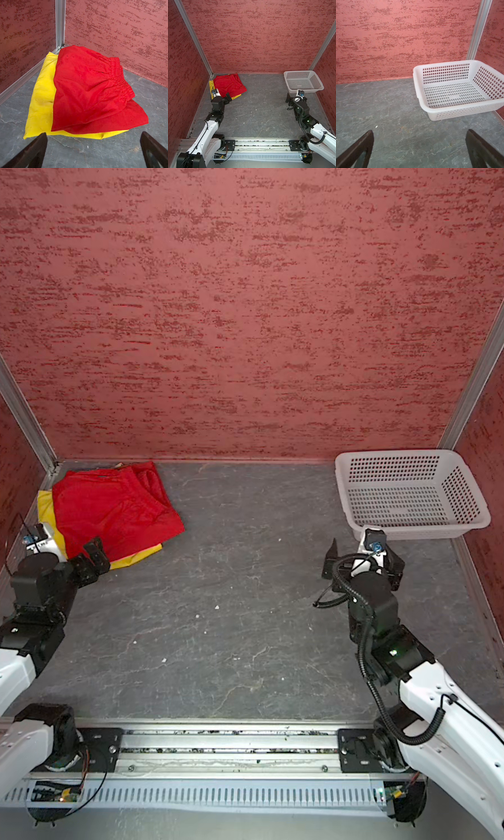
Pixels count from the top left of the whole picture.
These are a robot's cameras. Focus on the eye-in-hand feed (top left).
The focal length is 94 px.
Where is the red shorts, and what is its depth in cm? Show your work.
Position in the image: (88, 90)
Opposite edges: (56, 89), (133, 92)
Span in pixels = sqrt((133 - 56)^2 + (92 - 89)^2) = 77 px
Actual span ≈ 24.2 cm
Depth = focal length * actual span / span in pixels = 94 * 24.2 / 77 = 29.5 cm
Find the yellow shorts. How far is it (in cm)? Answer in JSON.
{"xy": [41, 102], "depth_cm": 25.7}
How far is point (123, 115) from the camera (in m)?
0.276
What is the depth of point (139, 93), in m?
0.427
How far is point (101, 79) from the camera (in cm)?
32.5
